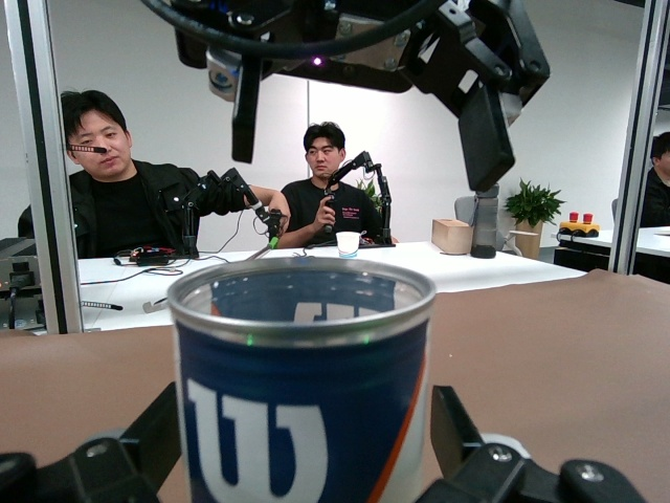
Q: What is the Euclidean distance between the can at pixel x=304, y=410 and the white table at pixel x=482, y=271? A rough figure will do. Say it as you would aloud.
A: one thousand seventy-eight millimetres
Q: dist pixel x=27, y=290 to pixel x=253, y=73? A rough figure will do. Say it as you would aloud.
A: six hundred fifty-six millimetres
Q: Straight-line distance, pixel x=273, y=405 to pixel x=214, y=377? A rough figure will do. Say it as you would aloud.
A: fifteen millimetres
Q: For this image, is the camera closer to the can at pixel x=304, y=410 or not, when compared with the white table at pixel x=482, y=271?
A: yes
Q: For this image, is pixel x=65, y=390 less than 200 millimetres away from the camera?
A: no
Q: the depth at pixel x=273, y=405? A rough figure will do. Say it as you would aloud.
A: eighty-six millimetres
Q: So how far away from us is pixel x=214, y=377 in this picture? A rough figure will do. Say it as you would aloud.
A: eighty-nine millimetres
